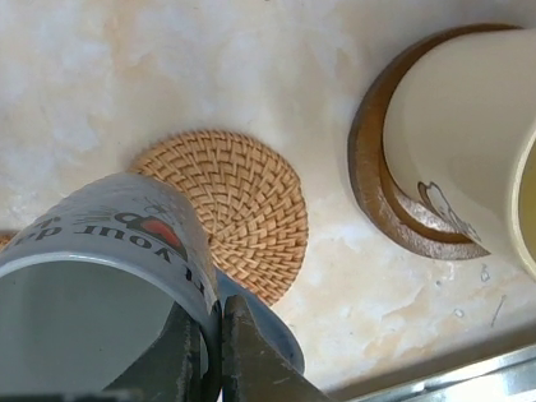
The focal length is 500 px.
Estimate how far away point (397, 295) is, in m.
0.264
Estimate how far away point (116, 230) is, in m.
0.123
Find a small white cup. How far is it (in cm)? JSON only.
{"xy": [500, 129], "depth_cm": 14.3}
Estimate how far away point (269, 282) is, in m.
0.253
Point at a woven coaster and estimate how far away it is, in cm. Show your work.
Position in the image: (241, 186)
Edges: (180, 134), (299, 266)
Size in pixels = sqrt((299 - 180)^2 + (266 - 134)^2) = 178 px
True size: about 8.7 cm
Distance from the camera = focal length * true size / size in pixels = 500 * 8.7 / 178 = 24.4 cm
